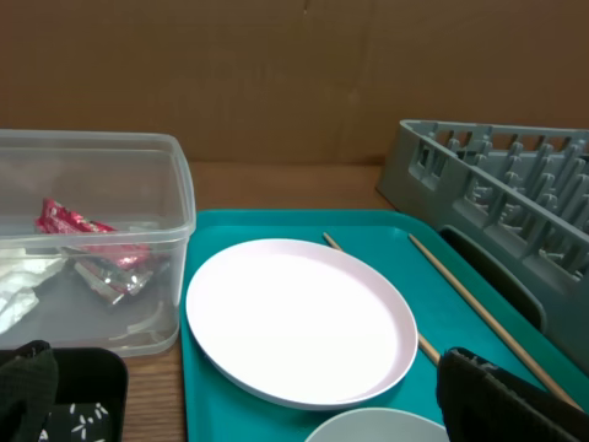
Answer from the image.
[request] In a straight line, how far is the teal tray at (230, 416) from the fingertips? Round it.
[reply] roughly 19 centimetres
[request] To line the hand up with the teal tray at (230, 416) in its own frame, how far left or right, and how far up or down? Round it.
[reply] left 1 centimetre / down 15 centimetres
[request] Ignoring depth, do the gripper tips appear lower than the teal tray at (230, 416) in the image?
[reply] no
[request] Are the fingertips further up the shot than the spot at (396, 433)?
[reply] yes
